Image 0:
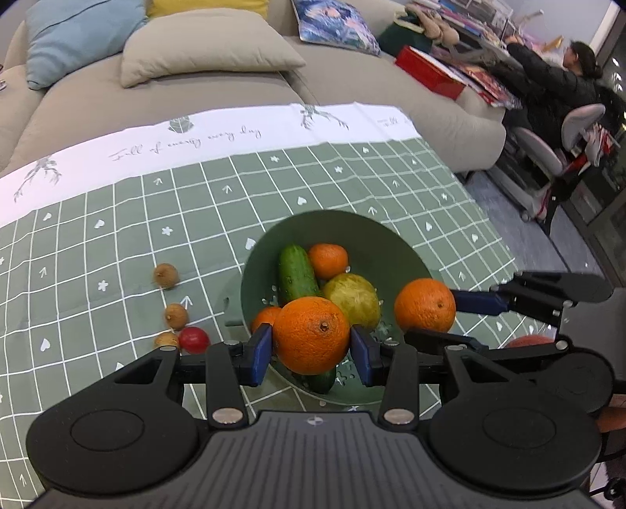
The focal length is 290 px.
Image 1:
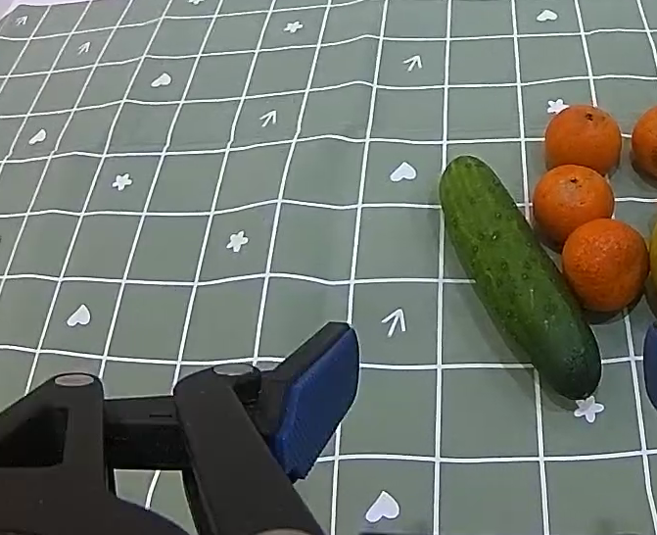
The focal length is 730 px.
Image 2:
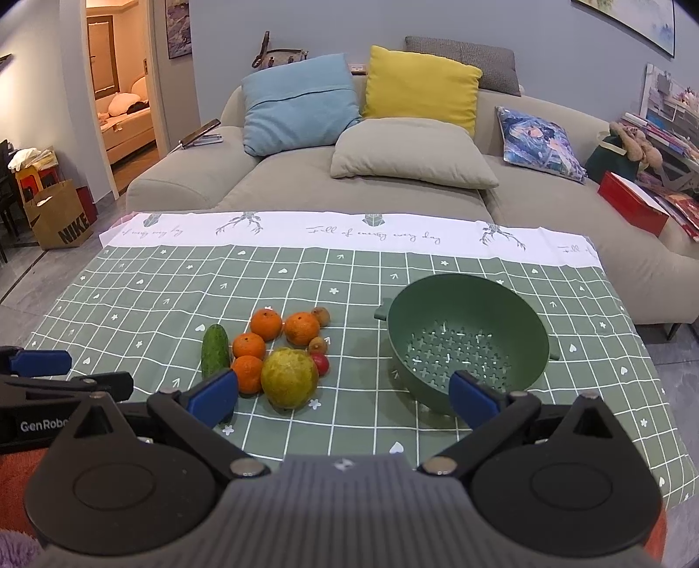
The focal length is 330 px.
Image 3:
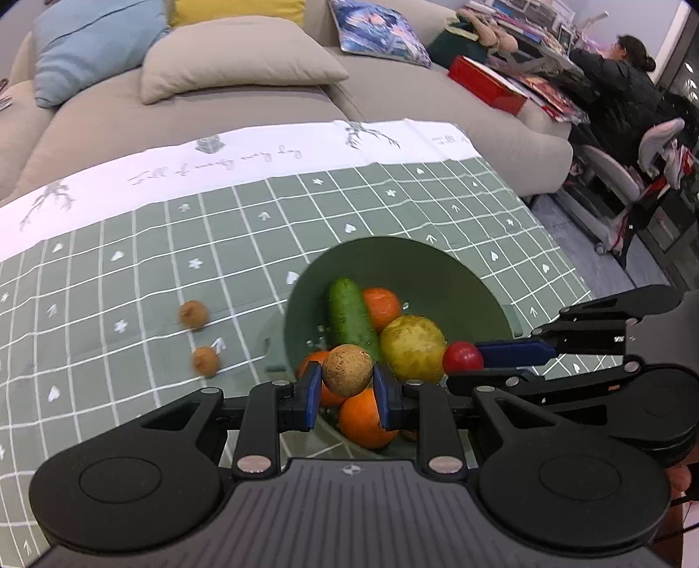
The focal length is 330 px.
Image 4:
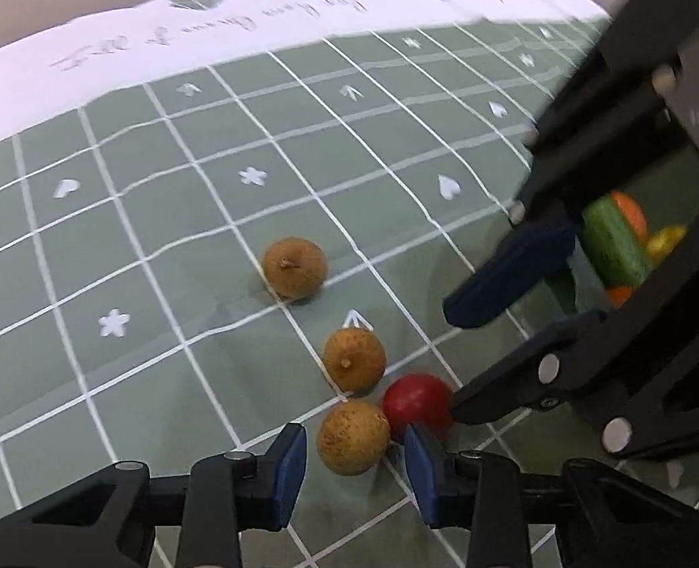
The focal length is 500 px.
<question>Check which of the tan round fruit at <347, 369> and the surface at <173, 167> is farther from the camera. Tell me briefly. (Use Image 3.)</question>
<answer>The surface at <173, 167> sits farther back.</answer>
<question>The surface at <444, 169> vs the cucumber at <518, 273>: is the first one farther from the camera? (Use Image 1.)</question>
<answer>Yes.</answer>
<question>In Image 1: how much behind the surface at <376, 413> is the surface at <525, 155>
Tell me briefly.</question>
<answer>Depth difference is 2.8 in.</answer>
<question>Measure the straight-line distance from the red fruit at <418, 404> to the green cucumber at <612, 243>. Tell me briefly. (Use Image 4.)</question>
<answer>roughly 4.6 in</answer>
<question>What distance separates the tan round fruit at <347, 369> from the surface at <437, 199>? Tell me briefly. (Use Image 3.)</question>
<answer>16.0 in or so.</answer>
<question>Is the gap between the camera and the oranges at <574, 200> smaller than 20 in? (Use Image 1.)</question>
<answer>Yes.</answer>
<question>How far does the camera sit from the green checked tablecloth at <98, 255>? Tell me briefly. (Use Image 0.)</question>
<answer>About 11.4 in.</answer>
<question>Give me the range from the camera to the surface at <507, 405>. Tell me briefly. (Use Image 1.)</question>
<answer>Its depth is about 13.4 in.</answer>
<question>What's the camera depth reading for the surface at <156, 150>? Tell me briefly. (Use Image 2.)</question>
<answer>I'd estimate 119.7 in.</answer>
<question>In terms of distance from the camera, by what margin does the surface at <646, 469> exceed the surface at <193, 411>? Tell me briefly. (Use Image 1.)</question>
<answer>Close to 8.2 in.</answer>
